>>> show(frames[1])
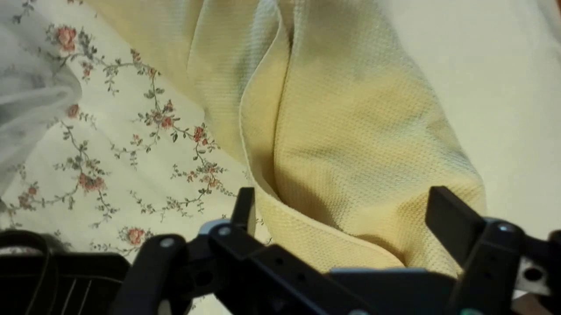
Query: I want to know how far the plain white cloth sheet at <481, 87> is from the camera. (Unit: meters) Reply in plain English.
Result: The camera sees the plain white cloth sheet at <481, 87> at a depth of 0.322 metres.
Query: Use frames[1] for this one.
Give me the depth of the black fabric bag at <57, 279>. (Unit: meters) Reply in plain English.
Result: The image puts the black fabric bag at <57, 279> at a depth of 0.504 metres.
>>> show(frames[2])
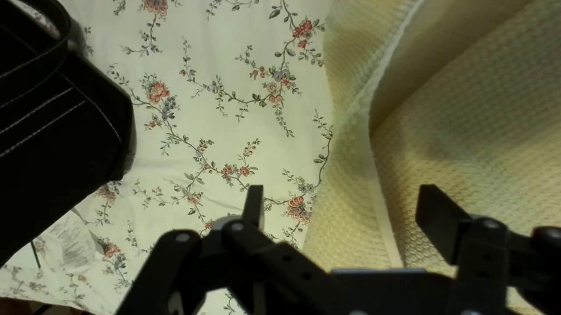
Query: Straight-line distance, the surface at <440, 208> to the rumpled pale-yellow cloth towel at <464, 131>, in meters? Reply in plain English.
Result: A string stretched from the surface at <440, 208> to the rumpled pale-yellow cloth towel at <464, 131> would measure 0.083 metres.
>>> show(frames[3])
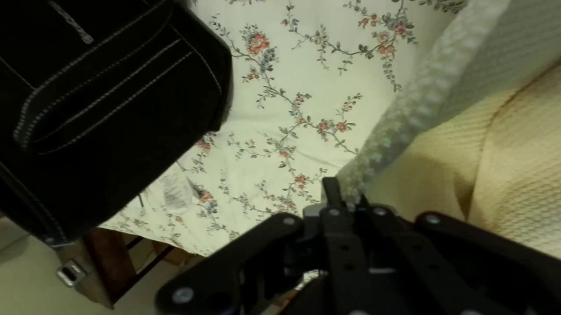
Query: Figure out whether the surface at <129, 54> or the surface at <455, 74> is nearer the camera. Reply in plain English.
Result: For the surface at <455, 74> versus the surface at <129, 54>, closer to the camera is the surface at <455, 74>.
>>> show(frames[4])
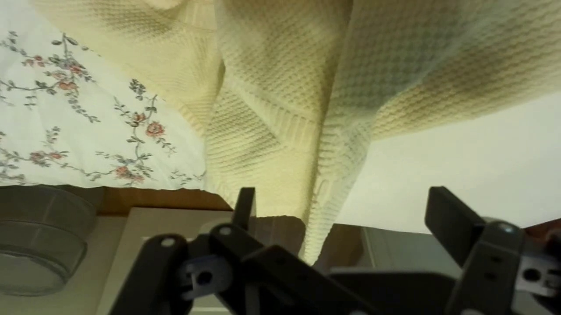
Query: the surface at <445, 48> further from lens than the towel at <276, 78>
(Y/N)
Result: N
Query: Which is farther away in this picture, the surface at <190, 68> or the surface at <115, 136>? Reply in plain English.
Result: Given the surface at <190, 68> and the surface at <115, 136>, the farther one from the lens is the surface at <115, 136>.
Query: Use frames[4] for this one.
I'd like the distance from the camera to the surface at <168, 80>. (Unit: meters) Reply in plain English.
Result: Along the camera's viewing axis, the surface at <168, 80> is 0.357 metres out.
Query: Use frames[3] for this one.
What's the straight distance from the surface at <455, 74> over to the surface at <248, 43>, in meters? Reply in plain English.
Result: Straight-line distance, the surface at <455, 74> to the surface at <248, 43>: 0.385 metres.
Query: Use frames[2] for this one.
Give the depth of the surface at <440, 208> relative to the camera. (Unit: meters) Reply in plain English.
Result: The depth at the surface at <440, 208> is 0.139 metres.
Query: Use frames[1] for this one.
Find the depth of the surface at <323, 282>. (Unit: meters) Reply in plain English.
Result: The distance from the camera to the surface at <323, 282> is 0.082 metres.
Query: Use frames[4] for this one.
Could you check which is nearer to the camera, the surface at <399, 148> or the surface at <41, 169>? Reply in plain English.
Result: Between the surface at <399, 148> and the surface at <41, 169>, the one that comes first in depth is the surface at <399, 148>.
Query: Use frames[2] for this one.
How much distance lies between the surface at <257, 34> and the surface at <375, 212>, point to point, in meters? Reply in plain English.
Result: A string stretched from the surface at <257, 34> to the surface at <375, 212> would measure 0.287 metres.
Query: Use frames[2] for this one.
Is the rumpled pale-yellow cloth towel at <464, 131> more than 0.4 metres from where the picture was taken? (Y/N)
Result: N
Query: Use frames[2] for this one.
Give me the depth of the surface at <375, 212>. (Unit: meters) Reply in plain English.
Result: The distance from the camera to the surface at <375, 212> is 0.176 metres.
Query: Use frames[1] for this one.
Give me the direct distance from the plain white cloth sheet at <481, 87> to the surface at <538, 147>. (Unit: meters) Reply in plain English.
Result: The plain white cloth sheet at <481, 87> and the surface at <538, 147> are 0.093 metres apart.
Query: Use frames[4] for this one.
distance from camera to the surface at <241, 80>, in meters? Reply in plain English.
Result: Measured from the camera, the surface at <241, 80> is 0.234 metres away.
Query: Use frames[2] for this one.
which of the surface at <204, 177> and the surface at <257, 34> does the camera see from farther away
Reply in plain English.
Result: Of the surface at <204, 177> and the surface at <257, 34>, the camera is farther from the surface at <204, 177>.
